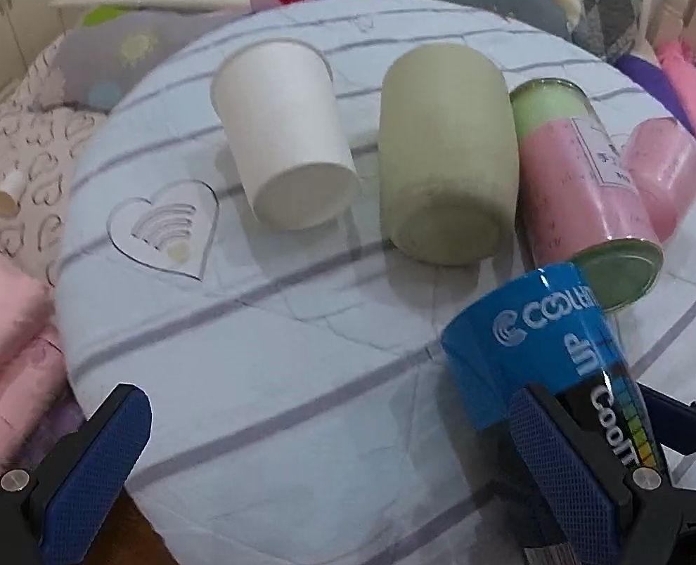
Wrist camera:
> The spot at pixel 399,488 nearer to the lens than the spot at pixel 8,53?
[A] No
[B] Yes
[B] Yes
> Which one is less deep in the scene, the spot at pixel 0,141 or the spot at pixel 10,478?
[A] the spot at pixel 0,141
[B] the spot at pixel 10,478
[B] the spot at pixel 10,478
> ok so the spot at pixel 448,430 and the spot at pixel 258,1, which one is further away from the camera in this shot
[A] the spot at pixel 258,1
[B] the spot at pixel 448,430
[A] the spot at pixel 258,1
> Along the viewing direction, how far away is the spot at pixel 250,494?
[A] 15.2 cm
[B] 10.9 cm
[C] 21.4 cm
[A] 15.2 cm
